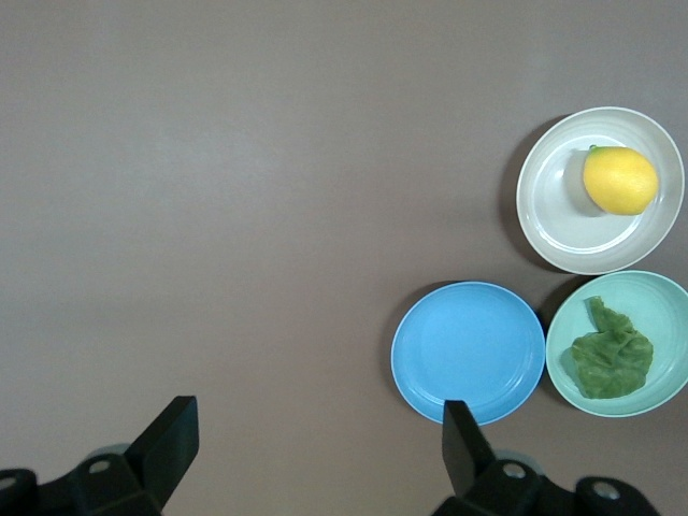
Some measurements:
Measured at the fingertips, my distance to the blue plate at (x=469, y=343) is 0.423m.
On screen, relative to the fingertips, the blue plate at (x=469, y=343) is higher.
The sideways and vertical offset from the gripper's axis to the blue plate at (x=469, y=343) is 0.170m right and 0.078m down.
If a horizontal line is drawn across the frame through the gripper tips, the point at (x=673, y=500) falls below it.
